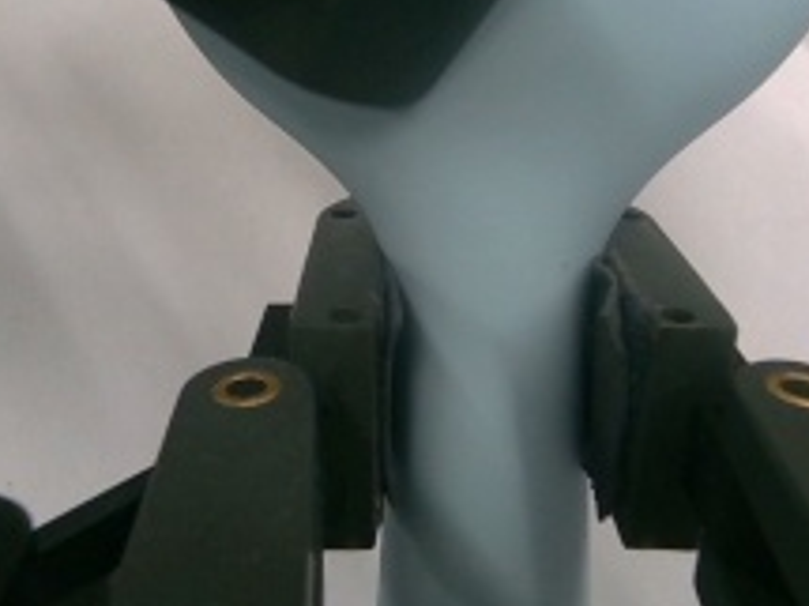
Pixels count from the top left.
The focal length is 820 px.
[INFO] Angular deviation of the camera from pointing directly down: 29°
